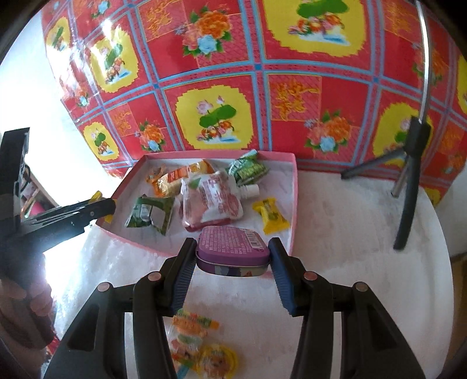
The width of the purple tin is 4.5 cm.
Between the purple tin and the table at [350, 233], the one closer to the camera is the purple tin.
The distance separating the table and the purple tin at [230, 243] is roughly 16.2 cm.
